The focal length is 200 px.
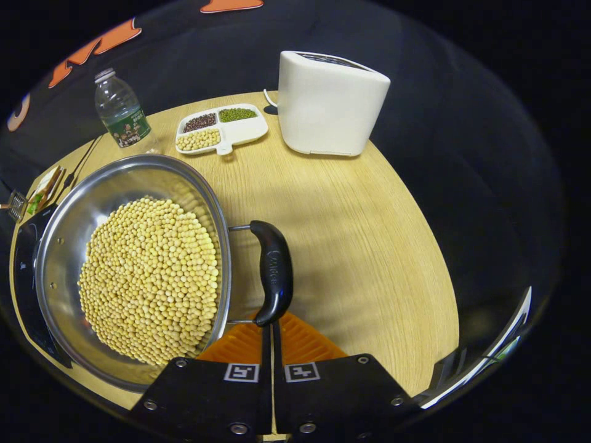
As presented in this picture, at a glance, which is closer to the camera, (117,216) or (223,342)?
(223,342)

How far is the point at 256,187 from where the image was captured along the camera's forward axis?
25.6 centimetres

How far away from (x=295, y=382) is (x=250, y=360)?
2.9 cm

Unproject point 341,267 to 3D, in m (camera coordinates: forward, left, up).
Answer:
(0.203, -0.049, -0.053)

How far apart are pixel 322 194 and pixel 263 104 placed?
13.39 inches

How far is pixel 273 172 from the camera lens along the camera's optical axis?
0.905ft

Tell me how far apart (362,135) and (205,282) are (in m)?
0.288

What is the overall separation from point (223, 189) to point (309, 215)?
11.8 centimetres

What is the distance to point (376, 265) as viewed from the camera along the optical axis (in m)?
0.207

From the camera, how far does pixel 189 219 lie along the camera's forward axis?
19.6cm

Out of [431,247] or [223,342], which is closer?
[223,342]

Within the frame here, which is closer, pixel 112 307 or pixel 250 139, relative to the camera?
pixel 112 307

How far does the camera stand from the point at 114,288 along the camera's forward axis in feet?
0.476

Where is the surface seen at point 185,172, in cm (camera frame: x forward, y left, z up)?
(16.3, 9.8, 5.4)

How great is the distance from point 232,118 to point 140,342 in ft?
1.380

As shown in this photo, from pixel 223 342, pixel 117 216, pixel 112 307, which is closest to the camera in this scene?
pixel 223 342

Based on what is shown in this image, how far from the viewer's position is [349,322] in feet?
0.558

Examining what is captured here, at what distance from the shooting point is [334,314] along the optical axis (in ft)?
0.573

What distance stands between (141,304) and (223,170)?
0.742ft

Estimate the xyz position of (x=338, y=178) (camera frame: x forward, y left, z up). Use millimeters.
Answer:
(279, -62, 70)

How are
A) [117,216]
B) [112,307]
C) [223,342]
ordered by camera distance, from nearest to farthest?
[223,342]
[112,307]
[117,216]

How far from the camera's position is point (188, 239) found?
0.186 m

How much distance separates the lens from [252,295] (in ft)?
0.593
